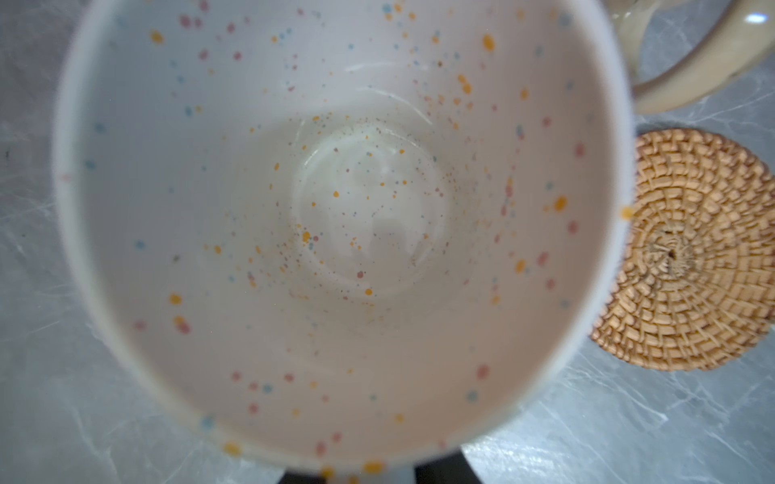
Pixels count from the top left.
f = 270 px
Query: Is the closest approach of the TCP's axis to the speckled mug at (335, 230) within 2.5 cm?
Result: No
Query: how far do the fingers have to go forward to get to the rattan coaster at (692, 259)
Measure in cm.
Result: 4.7
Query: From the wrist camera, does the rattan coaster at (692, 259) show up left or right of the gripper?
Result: right
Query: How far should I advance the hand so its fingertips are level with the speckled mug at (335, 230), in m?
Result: 0.050
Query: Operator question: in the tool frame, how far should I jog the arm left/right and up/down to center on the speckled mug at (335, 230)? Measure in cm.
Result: 2.0 left, then 3.5 up
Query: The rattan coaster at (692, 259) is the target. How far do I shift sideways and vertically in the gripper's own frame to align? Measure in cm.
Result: 14.8 right, then 2.2 up
